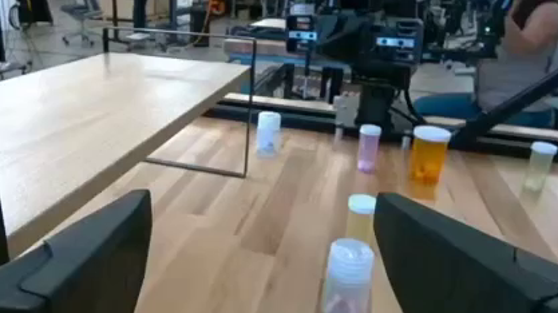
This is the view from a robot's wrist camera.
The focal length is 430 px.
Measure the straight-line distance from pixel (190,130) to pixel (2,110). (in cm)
42.7 cm.

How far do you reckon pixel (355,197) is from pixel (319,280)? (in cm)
8.2 cm.

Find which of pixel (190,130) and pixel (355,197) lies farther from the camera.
Pixel (190,130).

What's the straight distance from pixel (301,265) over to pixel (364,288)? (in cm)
9.1 cm.

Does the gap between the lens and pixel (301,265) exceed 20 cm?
Yes.

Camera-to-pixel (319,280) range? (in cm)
39.1 cm.

